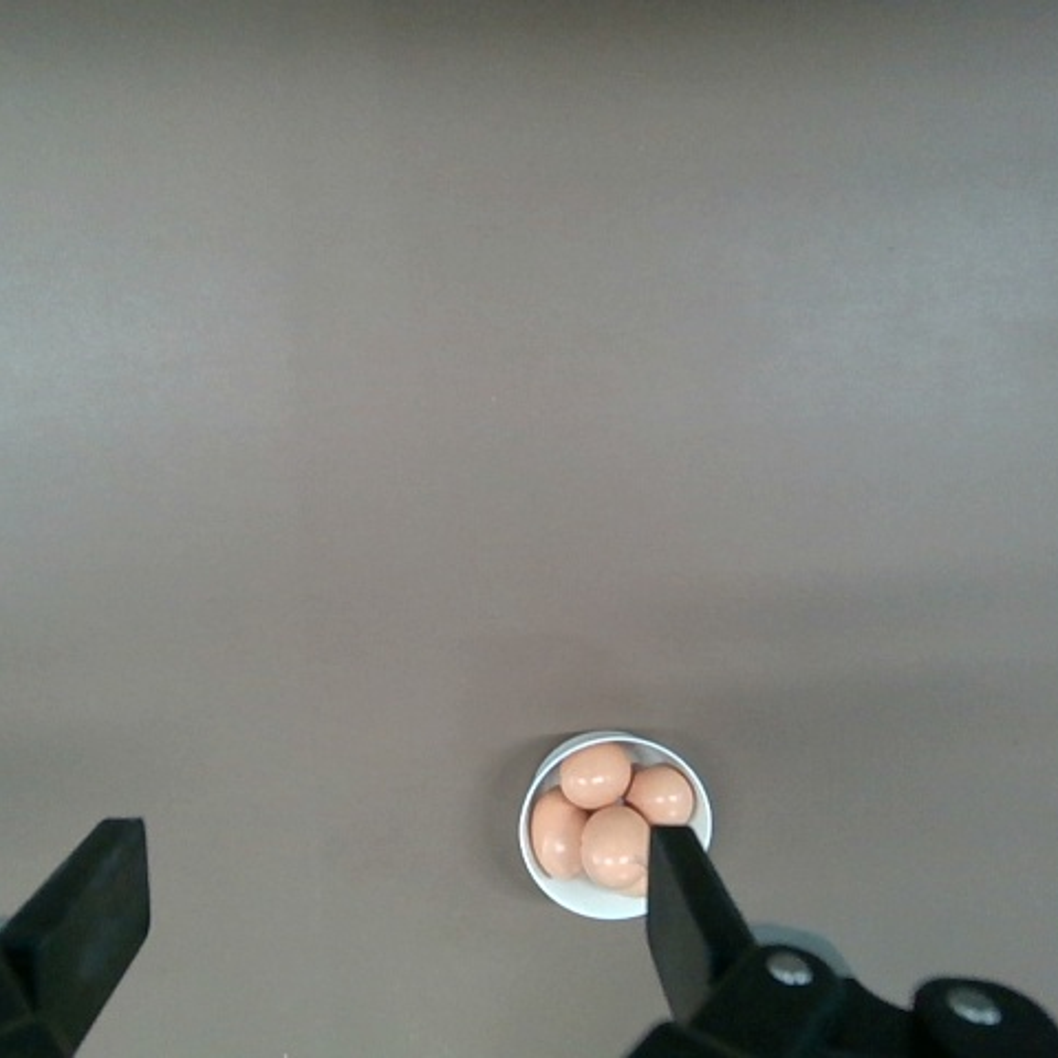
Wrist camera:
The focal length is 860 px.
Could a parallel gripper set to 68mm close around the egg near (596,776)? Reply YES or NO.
YES
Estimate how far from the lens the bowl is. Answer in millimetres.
525mm
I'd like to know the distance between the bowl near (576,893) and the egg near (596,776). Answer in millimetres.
78mm
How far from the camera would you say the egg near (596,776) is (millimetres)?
513mm
